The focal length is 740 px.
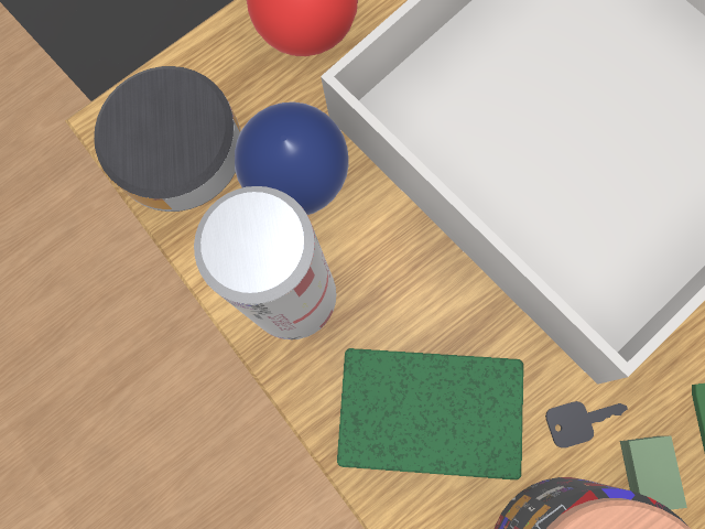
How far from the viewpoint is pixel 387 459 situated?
0.400 m

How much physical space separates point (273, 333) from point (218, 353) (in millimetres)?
791

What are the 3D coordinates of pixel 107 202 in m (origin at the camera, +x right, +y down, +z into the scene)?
(-0.414, -0.105, 1.252)

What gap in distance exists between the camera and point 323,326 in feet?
1.461

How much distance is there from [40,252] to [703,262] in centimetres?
108.3

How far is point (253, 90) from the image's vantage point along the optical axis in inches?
18.97

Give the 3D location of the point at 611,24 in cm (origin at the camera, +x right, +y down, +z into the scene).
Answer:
(16.6, -15.3, 47.5)

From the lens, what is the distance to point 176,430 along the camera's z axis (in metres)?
1.162

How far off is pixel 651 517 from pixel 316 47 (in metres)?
0.313

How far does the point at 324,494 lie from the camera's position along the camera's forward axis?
112.8 centimetres

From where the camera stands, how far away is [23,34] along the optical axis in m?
1.332

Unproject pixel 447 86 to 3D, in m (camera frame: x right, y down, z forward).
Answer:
(0.061, -0.113, 0.472)

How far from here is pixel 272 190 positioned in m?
0.327

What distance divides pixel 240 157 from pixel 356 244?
0.090 meters

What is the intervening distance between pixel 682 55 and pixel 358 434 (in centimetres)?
31.0

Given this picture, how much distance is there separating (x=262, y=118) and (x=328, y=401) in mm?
167

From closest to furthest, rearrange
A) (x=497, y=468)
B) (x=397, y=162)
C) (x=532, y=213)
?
1. (x=497, y=468)
2. (x=397, y=162)
3. (x=532, y=213)

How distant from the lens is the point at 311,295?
35.7cm

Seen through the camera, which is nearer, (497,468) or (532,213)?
(497,468)

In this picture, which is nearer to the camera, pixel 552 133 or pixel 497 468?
pixel 497 468

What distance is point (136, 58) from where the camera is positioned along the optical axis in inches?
42.41

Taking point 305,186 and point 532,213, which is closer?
point 305,186

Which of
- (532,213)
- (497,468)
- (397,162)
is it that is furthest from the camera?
(532,213)
